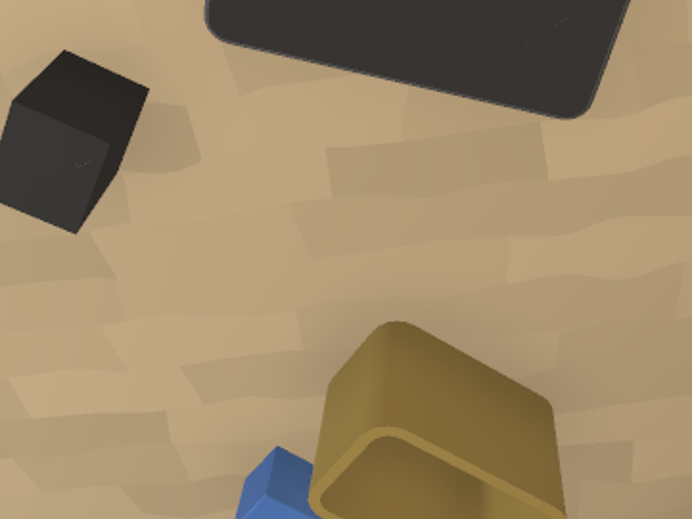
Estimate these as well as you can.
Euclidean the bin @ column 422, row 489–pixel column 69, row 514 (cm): 22.2
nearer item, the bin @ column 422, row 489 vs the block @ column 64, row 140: block
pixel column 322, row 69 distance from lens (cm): 36.5
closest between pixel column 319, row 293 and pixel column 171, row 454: pixel column 319, row 293
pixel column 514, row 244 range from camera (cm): 40.5
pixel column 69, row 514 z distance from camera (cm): 54.7
